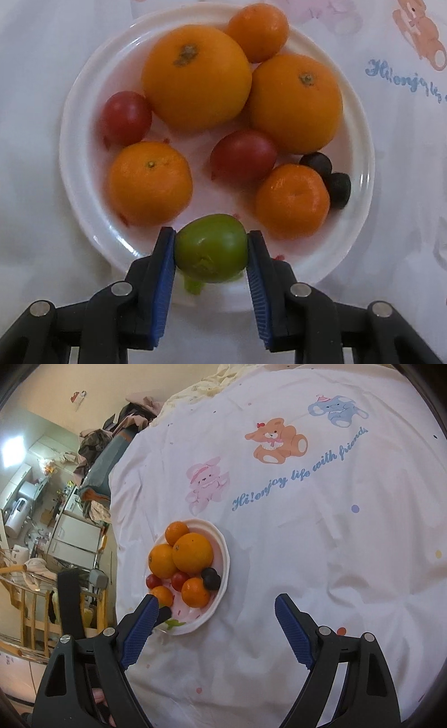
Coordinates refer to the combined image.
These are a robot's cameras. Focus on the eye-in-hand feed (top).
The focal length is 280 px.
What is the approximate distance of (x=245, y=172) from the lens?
15.4 cm

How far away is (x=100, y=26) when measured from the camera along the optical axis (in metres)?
0.16

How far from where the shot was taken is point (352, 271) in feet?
0.57

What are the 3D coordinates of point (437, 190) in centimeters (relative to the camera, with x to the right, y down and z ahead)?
(20.3, 1.1, 20.3)

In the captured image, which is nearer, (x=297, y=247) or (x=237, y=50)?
(x=237, y=50)

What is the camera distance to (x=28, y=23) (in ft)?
0.44

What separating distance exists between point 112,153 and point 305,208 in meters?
0.11

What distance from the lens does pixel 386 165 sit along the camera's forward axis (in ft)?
0.63

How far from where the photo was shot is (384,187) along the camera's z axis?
0.19 meters

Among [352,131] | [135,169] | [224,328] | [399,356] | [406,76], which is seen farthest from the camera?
[406,76]

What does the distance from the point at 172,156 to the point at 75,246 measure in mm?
76

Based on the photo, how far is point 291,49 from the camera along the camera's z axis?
0.18 meters

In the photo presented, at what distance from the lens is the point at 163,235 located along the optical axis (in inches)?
4.41

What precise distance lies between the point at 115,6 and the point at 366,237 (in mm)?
252

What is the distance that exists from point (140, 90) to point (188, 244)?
0.346 ft

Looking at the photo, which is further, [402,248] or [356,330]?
[402,248]

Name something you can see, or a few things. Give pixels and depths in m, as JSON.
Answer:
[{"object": "green fruit", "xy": [210, 254], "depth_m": 0.108}]

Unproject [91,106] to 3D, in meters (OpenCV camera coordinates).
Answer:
(-0.077, -0.044, 0.144)
